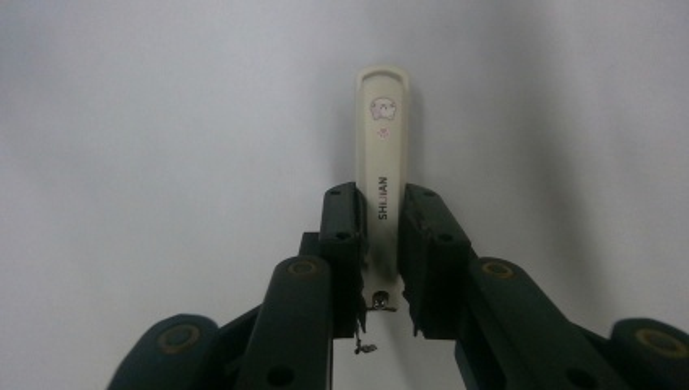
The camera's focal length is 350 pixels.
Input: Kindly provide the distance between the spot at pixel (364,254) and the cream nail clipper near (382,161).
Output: 0.024 m
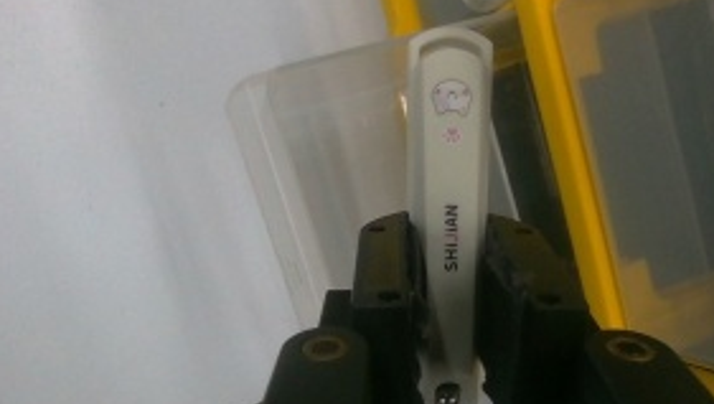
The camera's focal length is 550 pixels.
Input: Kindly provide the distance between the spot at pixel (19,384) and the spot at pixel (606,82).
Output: 0.254 m
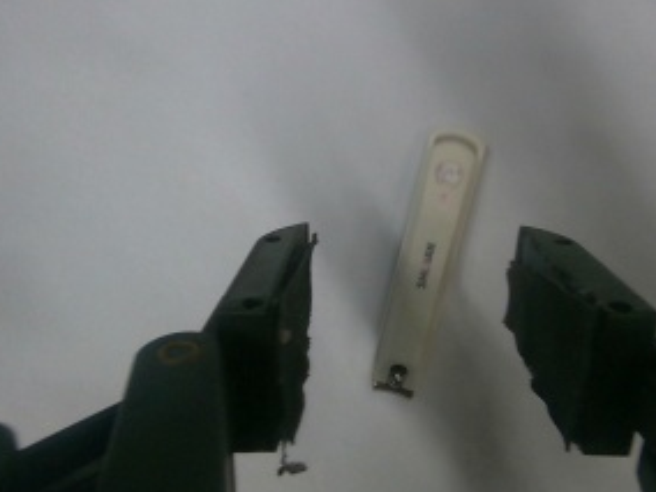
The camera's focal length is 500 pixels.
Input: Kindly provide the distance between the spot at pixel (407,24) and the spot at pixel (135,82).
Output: 0.081 m
